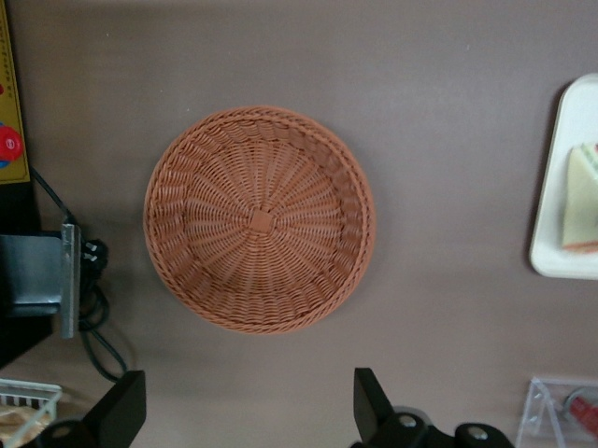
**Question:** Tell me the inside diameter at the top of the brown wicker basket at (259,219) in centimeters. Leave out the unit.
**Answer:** 27.2

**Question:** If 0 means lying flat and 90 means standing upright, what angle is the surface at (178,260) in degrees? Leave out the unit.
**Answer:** 61

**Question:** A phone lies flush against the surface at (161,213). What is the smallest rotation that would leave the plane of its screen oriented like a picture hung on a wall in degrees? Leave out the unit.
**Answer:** 30

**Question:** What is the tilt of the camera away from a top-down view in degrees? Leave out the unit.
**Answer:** 11

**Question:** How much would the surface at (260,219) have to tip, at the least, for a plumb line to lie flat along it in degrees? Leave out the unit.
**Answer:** 86

